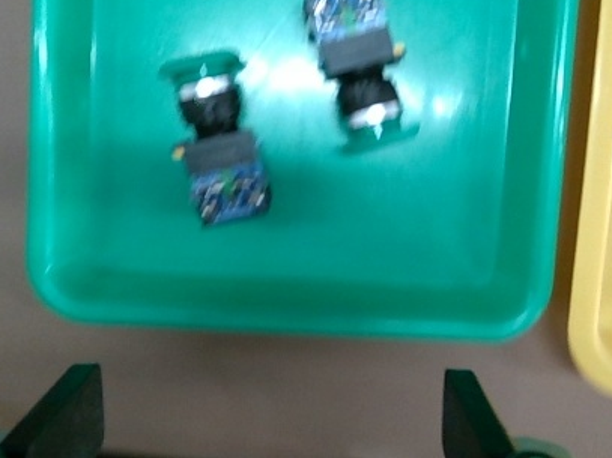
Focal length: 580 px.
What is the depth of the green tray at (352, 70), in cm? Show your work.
Physical size ~ 25.1 cm
Opposite edges: (31, 63), (570, 75)
Size in the image = sqrt((570 - 31)**2 + (75 - 63)**2) = 539 px
Depth = focal length * physical size / size in the image = 580 * 25.1 / 539 = 27.0 cm
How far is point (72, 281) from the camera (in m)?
0.282
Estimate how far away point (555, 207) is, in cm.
28.1
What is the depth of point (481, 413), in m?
0.123
